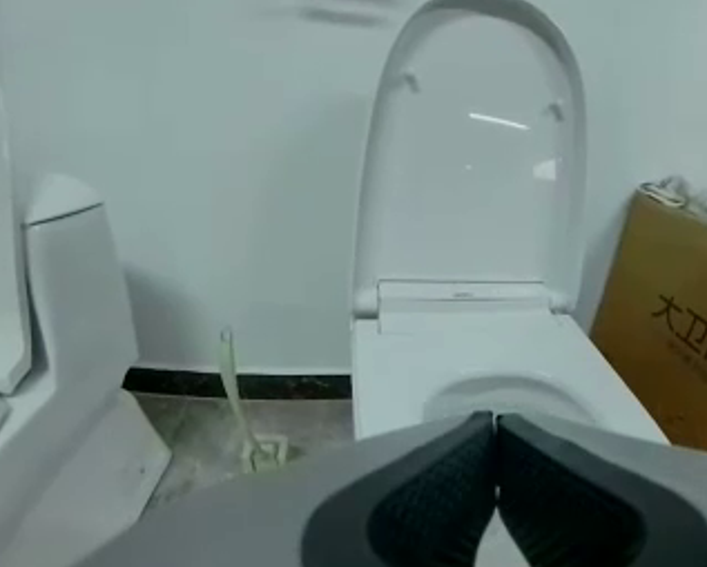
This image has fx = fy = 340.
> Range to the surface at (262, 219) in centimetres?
Around 77.8cm.
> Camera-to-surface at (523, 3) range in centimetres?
Around 39.5cm.
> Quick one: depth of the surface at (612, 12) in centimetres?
Around 47.6cm.
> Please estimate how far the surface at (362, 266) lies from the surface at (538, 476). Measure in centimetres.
Around 47.8cm.
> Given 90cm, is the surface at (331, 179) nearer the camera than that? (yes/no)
Yes.
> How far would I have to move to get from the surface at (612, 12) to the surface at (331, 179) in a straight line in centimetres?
Around 77.8cm.
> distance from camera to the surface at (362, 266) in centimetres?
Around 54.5cm.
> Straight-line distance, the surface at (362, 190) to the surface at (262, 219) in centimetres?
Around 34.5cm.
